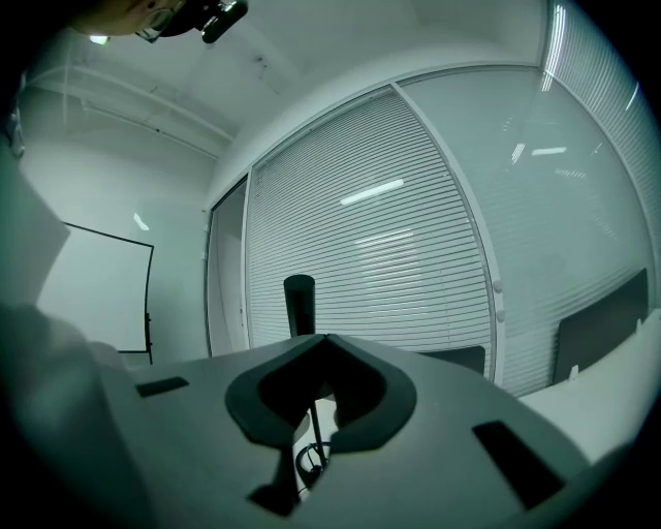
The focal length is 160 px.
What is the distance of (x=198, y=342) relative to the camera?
119.1 cm

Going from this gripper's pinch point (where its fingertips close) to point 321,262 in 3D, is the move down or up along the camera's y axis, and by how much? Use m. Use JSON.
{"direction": "up", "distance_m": 0.046}

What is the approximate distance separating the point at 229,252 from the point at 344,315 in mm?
1915

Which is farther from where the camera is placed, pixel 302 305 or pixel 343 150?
pixel 343 150

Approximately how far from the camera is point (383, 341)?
0.511 meters

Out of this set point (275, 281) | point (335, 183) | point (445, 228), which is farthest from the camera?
point (275, 281)

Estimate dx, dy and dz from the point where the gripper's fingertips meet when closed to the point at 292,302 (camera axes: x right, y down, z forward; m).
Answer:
(-0.042, 0.000, 0.090)

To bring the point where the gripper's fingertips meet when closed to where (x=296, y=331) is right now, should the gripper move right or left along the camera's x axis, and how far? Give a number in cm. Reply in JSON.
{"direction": "left", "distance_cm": 4.2}

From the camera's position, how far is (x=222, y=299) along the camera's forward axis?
5.531 ft

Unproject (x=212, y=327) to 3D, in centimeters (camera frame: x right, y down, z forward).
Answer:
(-127.5, 70.7, 137.1)

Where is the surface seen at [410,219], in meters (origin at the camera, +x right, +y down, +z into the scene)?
(0.289, -0.152, 0.521)

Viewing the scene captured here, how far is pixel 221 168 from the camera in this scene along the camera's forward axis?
60.35 inches

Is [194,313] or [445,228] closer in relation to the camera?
[445,228]

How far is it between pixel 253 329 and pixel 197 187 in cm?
196.1

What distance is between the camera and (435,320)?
43.9 centimetres

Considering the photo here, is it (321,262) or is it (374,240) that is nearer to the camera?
(374,240)

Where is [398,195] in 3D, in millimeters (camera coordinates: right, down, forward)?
(260, -254, 551)

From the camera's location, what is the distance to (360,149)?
65.6cm

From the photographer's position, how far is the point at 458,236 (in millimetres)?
433

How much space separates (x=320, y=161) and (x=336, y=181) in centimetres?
19.3

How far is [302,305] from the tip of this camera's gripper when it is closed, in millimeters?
97

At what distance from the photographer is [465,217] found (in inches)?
16.72

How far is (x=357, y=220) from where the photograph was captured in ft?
2.046

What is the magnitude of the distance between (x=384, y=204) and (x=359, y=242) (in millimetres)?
181

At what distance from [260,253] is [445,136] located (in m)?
1.110

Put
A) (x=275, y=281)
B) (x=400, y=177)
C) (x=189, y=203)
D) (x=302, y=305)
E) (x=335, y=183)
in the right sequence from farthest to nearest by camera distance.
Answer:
1. (x=189, y=203)
2. (x=275, y=281)
3. (x=335, y=183)
4. (x=400, y=177)
5. (x=302, y=305)

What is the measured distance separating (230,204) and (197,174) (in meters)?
0.635
